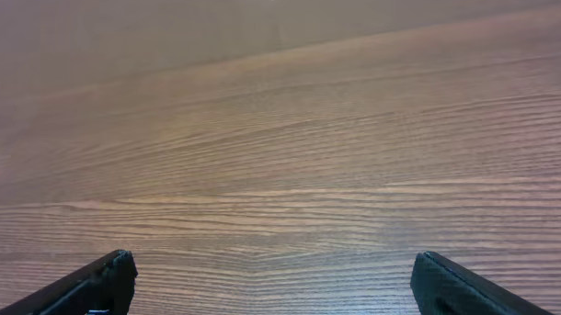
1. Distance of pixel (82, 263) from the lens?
0.30 m
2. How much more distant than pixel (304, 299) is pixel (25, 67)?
0.46 m
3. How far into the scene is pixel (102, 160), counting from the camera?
0.44 m
